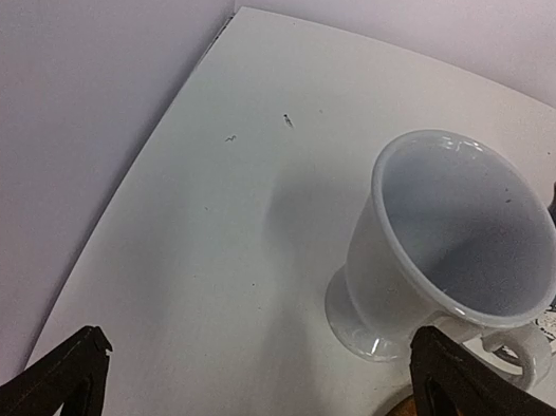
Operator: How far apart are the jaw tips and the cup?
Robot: 4.7 in
